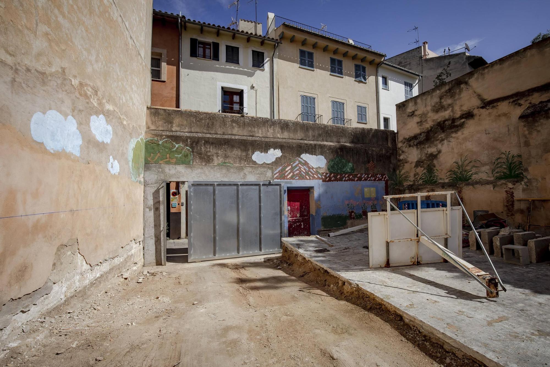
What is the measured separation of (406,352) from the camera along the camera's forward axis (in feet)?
9.64

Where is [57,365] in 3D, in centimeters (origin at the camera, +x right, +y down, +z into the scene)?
(-227, 190, 285)

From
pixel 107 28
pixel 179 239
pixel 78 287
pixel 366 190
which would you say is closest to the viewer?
pixel 78 287

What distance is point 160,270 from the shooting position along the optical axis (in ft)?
23.8

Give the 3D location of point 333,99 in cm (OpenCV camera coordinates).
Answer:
(417, -591, 1925)

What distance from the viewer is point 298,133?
33.6 feet

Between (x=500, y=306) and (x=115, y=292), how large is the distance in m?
6.26

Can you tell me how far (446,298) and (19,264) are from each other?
541cm

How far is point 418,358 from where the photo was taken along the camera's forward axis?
2.84 m

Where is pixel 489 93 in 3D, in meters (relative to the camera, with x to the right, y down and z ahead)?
(7.01, -2.93, 8.91)

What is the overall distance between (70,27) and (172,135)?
4.47 metres

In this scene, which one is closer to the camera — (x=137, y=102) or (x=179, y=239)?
(x=137, y=102)

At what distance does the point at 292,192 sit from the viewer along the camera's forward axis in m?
10.1

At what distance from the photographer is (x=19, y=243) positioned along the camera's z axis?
3.09m

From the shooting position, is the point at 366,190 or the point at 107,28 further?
the point at 366,190

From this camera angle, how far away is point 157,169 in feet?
26.3

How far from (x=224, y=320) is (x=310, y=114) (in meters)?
16.2

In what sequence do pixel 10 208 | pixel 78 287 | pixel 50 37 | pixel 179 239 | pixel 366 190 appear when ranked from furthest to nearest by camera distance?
1. pixel 179 239
2. pixel 366 190
3. pixel 78 287
4. pixel 50 37
5. pixel 10 208

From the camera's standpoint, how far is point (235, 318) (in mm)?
3975

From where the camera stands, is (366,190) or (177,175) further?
(366,190)

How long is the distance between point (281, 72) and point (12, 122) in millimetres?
16471

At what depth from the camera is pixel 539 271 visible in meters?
4.95

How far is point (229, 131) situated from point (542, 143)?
355 inches
